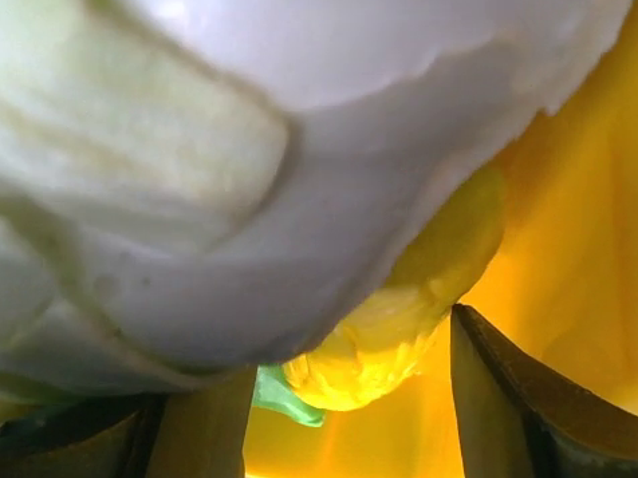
Compute the lateral displacement of the food at (164, 95) from the center of the fingertips. A rough figure will do.
The TCP must translate sideways to align with the food at (164, 95), by 14mm left.
